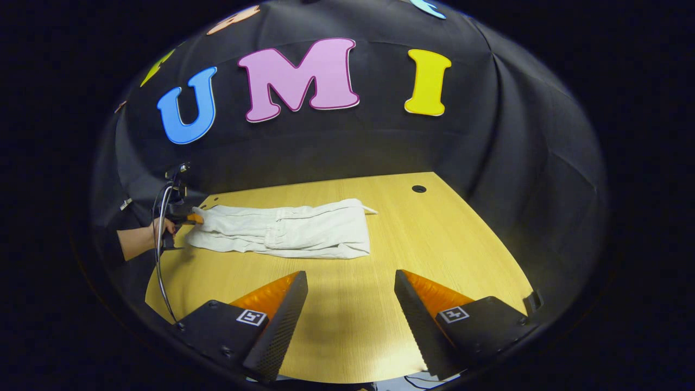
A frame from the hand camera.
Quick one: depth of the trousers located at (288, 233)?
A) 87.2 cm B) 25.0 cm C) 13.4 cm D) 46.7 cm
Answer: D
Depth reading at the surface at (448, 317)?
A) 11.3 cm B) 6.2 cm C) 20.4 cm D) 36.9 cm
Answer: B
what is distance of the surface at (272, 224) to the camera
A) 23.1 cm B) 50.5 cm
Answer: B
Please report the distance between the lens and the surface at (364, 129).
A) 30.4 cm B) 103.9 cm C) 16.4 cm D) 56.2 cm
Answer: D
Give me the difference in range between the surface at (345, 108) and the surface at (323, 310), the first being farther.
A) 20.8 cm B) 42.7 cm C) 87.9 cm
Answer: A
Tell me how far into the scene the surface at (330, 270) sits, measured from the camera.
A) 142.1 cm B) 73.3 cm C) 37.8 cm D) 275.6 cm
Answer: C
The surface at (251, 130) — depth?
A) 72.9 cm B) 35.2 cm C) 24.5 cm D) 50.7 cm
Answer: D
